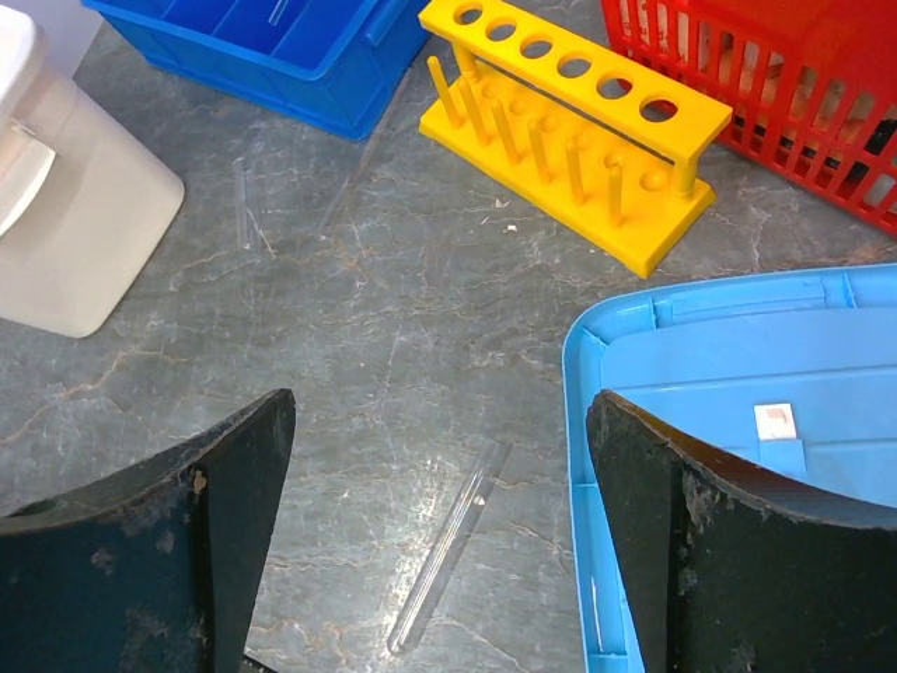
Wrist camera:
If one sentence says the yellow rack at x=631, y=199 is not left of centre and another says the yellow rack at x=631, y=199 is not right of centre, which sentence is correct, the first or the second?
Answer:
the first
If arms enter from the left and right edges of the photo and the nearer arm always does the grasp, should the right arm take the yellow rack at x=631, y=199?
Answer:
yes
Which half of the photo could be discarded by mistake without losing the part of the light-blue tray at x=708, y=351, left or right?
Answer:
left
